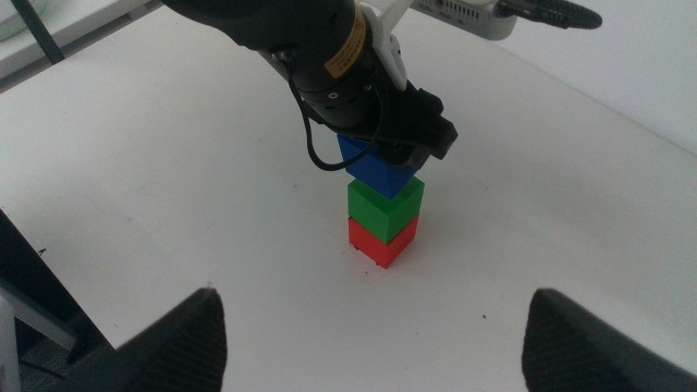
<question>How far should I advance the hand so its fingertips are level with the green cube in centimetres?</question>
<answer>29.1 centimetres along the approach axis.</answer>
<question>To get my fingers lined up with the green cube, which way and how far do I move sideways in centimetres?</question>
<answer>Estimate: 2.2 centimetres right.</answer>
